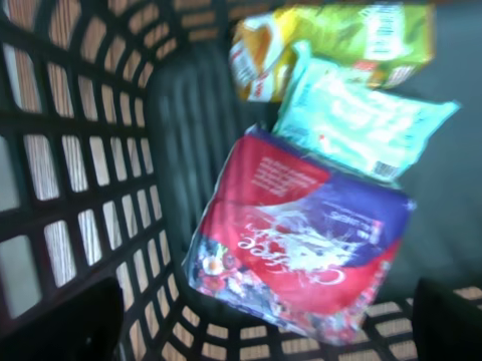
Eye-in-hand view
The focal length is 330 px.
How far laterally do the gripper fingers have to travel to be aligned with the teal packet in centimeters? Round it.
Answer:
7cm to the right, roughly.
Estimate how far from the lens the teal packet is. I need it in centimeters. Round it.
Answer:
24cm.
